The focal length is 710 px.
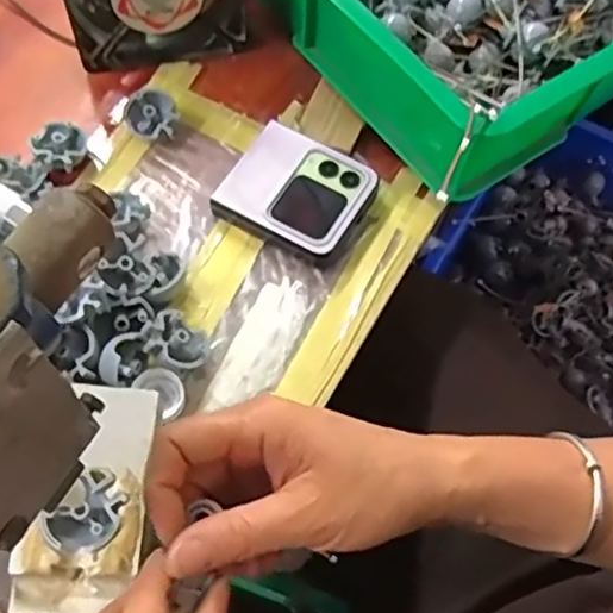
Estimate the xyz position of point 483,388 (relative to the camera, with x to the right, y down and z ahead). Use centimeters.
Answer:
(12.5, 5.8, 50.2)

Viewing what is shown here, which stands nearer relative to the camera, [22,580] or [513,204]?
[22,580]

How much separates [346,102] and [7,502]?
38.1cm

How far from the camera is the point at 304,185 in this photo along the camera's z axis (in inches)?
18.57

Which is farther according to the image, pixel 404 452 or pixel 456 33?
pixel 456 33

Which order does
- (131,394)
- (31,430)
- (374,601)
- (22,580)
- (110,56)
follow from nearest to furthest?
(31,430) < (22,580) < (131,394) < (374,601) < (110,56)

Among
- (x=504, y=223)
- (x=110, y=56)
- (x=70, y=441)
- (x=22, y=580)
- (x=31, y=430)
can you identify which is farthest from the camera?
(x=504, y=223)

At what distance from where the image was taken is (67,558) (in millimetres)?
324

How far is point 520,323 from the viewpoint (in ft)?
2.817

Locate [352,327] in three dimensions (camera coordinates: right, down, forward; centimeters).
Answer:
(2.9, 1.3, 44.2)

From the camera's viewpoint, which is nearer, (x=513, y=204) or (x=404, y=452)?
(x=404, y=452)

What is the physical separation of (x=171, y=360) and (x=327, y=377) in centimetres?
9.2

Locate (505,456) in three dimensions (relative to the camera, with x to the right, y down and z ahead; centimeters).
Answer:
(8.6, 6.5, 30.7)

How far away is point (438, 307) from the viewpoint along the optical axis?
52.3 centimetres

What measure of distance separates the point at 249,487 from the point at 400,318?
0.742 feet

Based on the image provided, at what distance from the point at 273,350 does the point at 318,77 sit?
8.73 inches

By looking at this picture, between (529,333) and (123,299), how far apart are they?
0.583m

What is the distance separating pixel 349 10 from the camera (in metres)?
0.452

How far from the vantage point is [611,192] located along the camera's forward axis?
1055 mm

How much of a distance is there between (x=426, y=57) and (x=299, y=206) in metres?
0.155

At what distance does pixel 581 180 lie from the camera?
1.047 metres

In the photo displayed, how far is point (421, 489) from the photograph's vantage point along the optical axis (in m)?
0.285

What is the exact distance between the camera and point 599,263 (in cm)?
89.9
